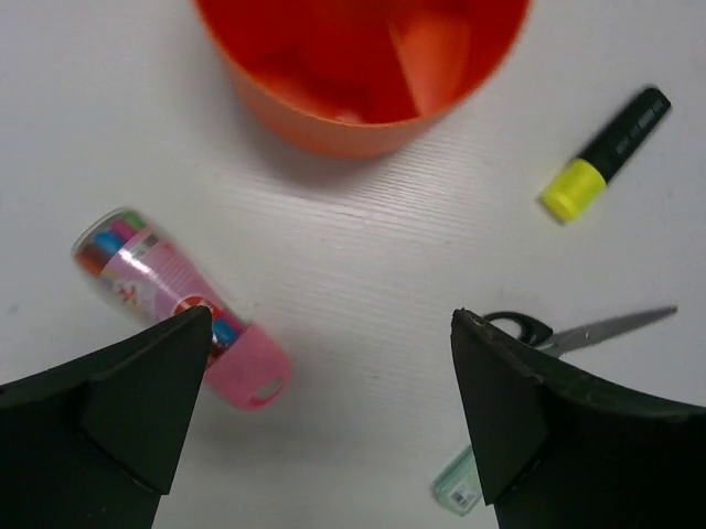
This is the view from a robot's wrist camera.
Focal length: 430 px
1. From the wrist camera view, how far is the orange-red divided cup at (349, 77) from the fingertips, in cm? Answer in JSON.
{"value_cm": 15}
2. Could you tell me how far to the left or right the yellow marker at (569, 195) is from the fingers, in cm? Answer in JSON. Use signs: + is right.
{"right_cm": 15}
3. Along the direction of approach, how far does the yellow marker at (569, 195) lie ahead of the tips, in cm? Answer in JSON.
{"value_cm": 13}
